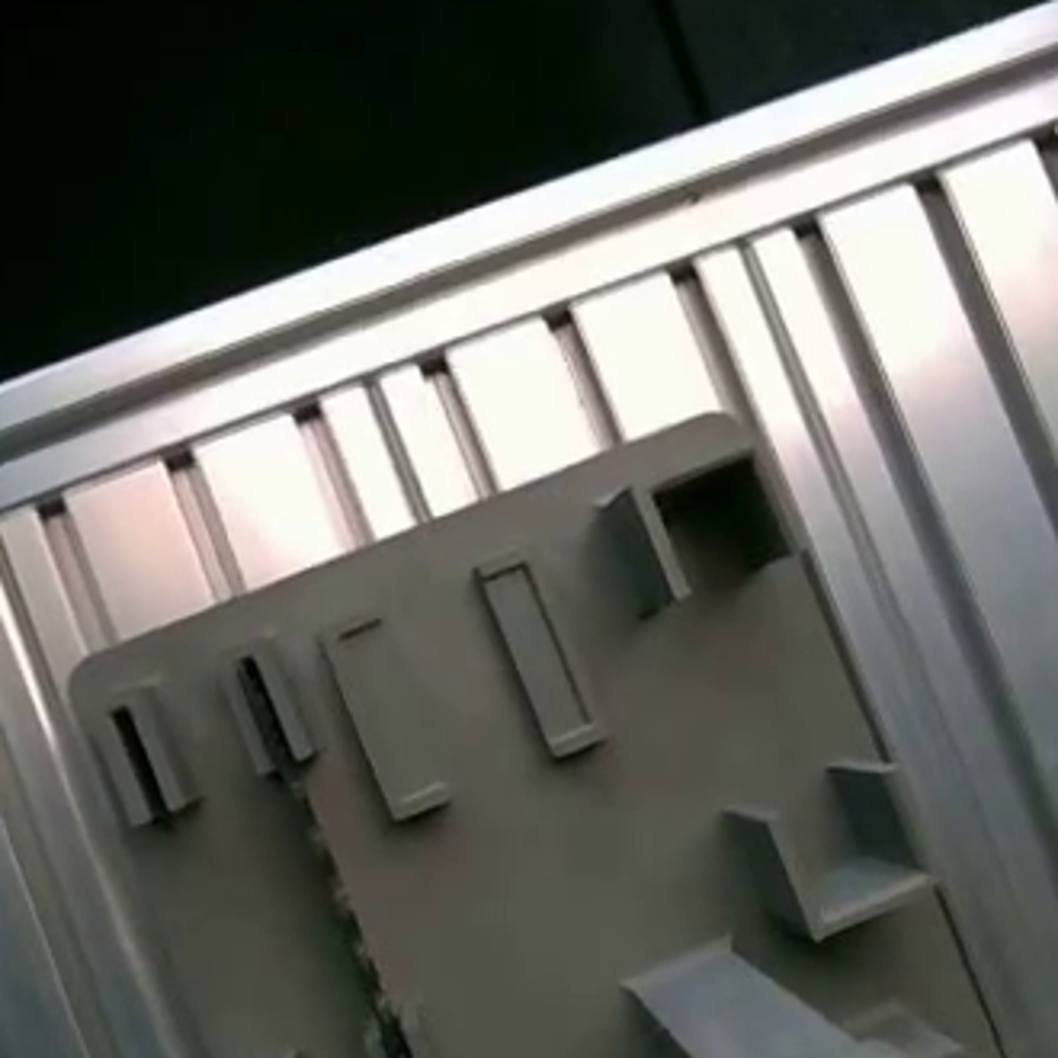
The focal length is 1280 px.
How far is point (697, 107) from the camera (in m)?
1.190
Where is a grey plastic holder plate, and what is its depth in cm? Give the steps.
Pixel: (581, 745)
Endpoints: (209, 1053), (896, 783)
Apparent span = √((896 − 209)² + (1053 − 783)²) = 738 px
True span ≈ 20.1 cm
Distance = focal length × true span ÷ apparent span = 1280 × 20.1 ÷ 738 = 34.9 cm
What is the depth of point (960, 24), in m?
1.201
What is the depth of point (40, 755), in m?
0.366
